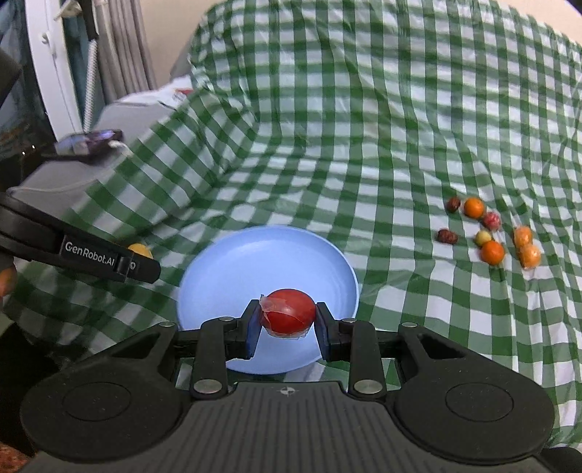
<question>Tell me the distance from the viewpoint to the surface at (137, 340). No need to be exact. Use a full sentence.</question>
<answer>The surface at (137, 340) is at a depth of 8 centimetres.</answer>
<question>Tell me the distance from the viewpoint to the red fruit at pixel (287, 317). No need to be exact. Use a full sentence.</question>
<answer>The red fruit at pixel (287, 317) is at a depth of 13 centimetres.</answer>
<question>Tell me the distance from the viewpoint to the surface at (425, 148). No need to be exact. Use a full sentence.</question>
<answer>The surface at (425, 148) is at a depth of 48 centimetres.</answer>
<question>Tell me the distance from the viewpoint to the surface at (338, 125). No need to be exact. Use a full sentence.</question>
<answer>The surface at (338, 125) is at a depth of 54 centimetres.</answer>
